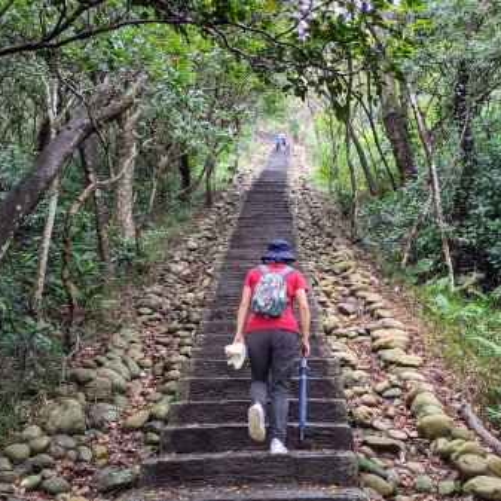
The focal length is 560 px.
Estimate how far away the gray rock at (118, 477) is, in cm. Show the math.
Edges: (91, 480), (139, 472)
Physical size ≈ 39.1 cm
Apparent size = √((139 - 91)² + (480 - 472)²) = 49 px
Distance from the camera = focal length × physical size / apparent size = 560 × 39.1 / 49 = 446.9 cm
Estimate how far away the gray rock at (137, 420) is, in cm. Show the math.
Edges: (123, 428), (150, 414)
Physical size ≈ 30.0 cm
Apparent size = √((150 - 123)² + (428 - 414)²) = 30 px
Distance from the camera = focal length × physical size / apparent size = 560 × 30.0 / 30 = 560.0 cm
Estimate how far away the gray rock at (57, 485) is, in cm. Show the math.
Edges: (41, 488), (69, 483)
Physical size ≈ 23.0 cm
Apparent size = √((69 - 41)² + (488 - 483)²) = 28 px
Distance from the camera = focal length × physical size / apparent size = 560 × 23.0 / 28 = 460.0 cm
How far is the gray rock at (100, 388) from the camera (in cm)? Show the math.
Edges: (85, 390), (112, 390)
Physical size ≈ 28.8 cm
Apparent size = 112 - 85 = 27 px
Distance from the camera = focal length × physical size / apparent size = 560 × 28.8 / 27 = 597.3 cm
